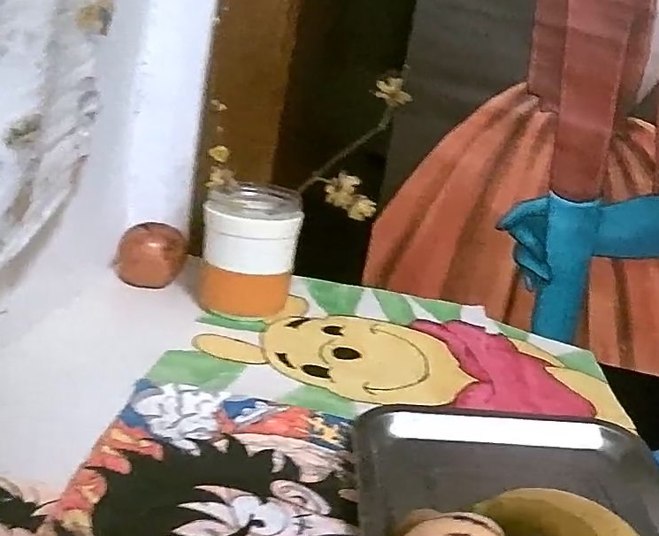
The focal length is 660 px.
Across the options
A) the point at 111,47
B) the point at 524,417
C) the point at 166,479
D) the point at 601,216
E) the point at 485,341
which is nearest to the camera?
the point at 166,479

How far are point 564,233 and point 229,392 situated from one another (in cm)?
57.4

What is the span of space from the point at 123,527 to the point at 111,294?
0.32m

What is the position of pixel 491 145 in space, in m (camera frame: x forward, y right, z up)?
(0.821, 0.205, 0.163)

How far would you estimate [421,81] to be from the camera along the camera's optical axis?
0.81m

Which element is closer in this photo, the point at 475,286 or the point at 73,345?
the point at 73,345

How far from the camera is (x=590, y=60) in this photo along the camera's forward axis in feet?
2.54

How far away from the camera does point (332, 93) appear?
0.83 meters

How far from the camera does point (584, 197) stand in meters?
0.82

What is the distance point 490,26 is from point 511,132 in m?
0.14

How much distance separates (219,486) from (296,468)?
0.172 ft

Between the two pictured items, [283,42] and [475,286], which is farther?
[475,286]

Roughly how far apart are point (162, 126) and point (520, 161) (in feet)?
1.47

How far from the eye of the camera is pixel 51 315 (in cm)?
51.0

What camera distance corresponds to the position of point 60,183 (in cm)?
46.7

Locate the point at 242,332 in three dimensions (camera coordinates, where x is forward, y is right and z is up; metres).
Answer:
(0.547, -0.073, -0.053)

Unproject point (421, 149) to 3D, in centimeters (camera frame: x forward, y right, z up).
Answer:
(83.4, 11.7, 15.6)

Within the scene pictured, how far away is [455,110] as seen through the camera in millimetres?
815

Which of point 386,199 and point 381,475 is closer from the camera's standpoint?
point 381,475

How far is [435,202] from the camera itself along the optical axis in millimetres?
853

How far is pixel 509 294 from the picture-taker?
87.1 cm

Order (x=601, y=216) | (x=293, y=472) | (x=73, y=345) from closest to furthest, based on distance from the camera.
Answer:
(x=293, y=472) → (x=73, y=345) → (x=601, y=216)

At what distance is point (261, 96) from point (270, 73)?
2.4cm
